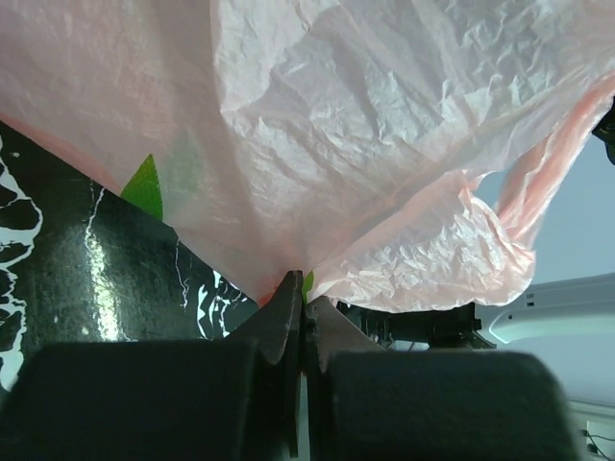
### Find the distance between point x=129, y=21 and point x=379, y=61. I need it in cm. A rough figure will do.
Around 10 cm, point to point.

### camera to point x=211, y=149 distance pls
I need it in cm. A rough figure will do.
I'd estimate 14 cm.

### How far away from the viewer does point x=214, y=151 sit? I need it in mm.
I'd say 144 mm.

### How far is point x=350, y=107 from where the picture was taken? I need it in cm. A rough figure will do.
About 15 cm from the camera.

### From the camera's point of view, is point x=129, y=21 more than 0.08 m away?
Yes

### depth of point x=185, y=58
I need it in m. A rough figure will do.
That's 0.14 m.

